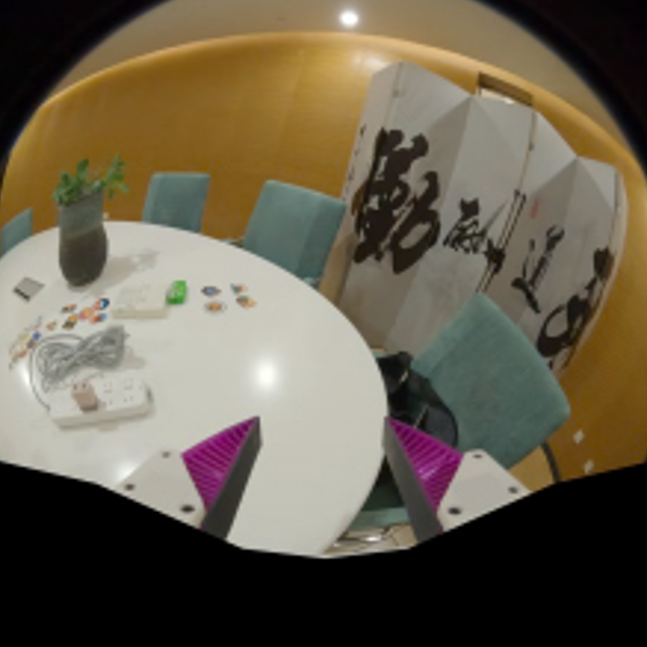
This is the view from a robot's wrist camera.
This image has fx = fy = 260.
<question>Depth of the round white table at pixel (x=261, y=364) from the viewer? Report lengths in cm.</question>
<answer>Roughly 49.3 cm.</answer>
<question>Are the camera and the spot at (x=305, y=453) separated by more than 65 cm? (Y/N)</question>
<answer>N.</answer>
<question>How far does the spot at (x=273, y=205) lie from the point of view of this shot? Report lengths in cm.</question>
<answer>Approximately 118.7 cm.</answer>
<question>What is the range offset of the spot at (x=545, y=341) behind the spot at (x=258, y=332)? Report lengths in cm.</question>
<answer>My estimate is 36.9 cm.</answer>
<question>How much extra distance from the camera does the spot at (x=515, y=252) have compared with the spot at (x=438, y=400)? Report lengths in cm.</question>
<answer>Close to 28.7 cm.</answer>
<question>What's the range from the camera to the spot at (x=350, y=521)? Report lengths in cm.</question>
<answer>28.6 cm.</answer>
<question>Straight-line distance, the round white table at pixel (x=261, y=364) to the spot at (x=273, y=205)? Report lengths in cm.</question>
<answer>It comes to 97.6 cm.</answer>
